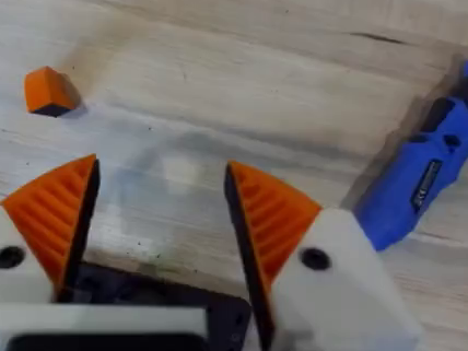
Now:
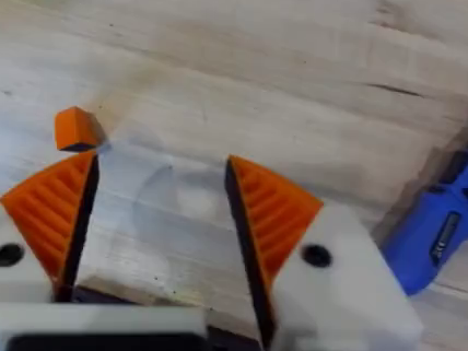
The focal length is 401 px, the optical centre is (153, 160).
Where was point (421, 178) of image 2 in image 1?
[403, 128]
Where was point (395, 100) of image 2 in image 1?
[378, 49]
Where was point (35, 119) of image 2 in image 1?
[4, 84]
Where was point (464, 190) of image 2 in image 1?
[445, 138]
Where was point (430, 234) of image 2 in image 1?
[412, 184]
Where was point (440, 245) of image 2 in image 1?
[420, 193]
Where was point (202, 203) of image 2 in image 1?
[185, 167]
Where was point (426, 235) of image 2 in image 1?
[409, 185]
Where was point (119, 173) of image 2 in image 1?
[97, 137]
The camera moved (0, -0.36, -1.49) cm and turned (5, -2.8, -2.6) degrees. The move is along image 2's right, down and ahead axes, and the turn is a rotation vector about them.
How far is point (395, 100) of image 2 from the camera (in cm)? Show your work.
Match in image 1: (378, 49)
Lens distortion: small
Corrected for the turn = (378, 49) rotated by (-5, 2.8, 2.6) degrees = (404, 94)
Shift in x = 404 - 395 = 9 px, too small to triangulate
Depth ≈ 39.6 cm
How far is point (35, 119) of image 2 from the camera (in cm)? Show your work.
Match in image 1: (4, 84)
Lens distortion: small
Corrected for the turn = (4, 84) rotated by (-5, 2.8, 2.6) degrees = (30, 115)
Shift in x = 30 - 35 = -5 px, too small to triangulate
Depth ≈ 41.1 cm
